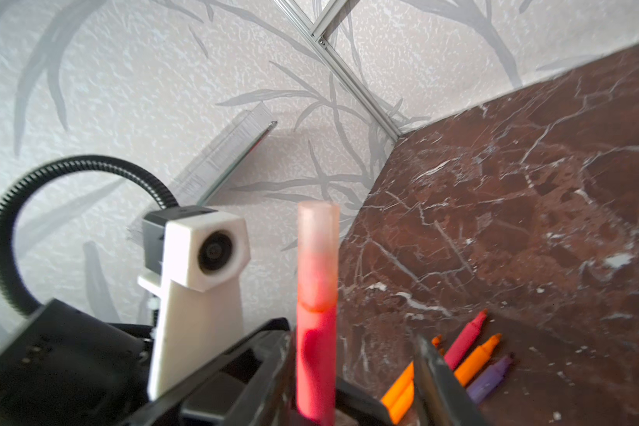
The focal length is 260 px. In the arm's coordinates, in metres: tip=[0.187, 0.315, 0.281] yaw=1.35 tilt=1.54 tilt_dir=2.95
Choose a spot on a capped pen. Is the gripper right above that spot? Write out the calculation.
Capped pen: at (316, 363)
Spot straight below the gripper: (347, 345)
Error right in the picture ≈ -0.014 m
Error up in the picture ≈ -0.001 m
Picture right, in the arm's axes = (cos(yaw), sin(yaw)) = (cos(1.35), sin(1.35)) = (0.219, 0.976)
Picture up, in the arm's axes = (-sin(yaw), cos(yaw)) = (-0.976, 0.219)
Move = error right × picture right + error up × picture up = -0.014 × (0.219, 0.976) + (-0.001) × (-0.976, 0.219) = (-0.002, -0.014) m
Target = tip + move = (0.187, 0.315) + (-0.002, -0.014) = (0.185, 0.301) m
Distance to move = √((-0.002)² + (-0.014)²) = 0.014 m
Lined up (within 0.02 m)? 0.014 < 0.02, so yes
